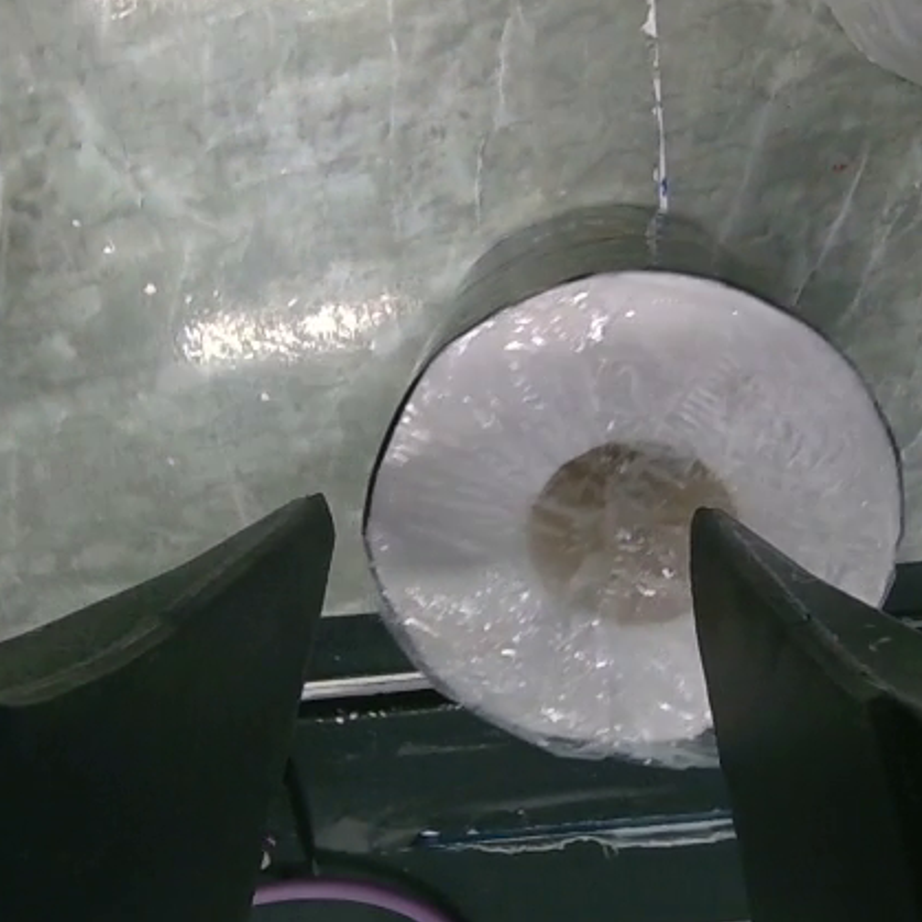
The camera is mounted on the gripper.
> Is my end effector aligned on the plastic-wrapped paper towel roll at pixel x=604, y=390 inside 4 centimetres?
yes
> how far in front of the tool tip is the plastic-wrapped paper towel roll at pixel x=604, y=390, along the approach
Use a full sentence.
Measured along the approach axis, the fingertips are short of the plastic-wrapped paper towel roll at pixel x=604, y=390 by 18 millimetres.
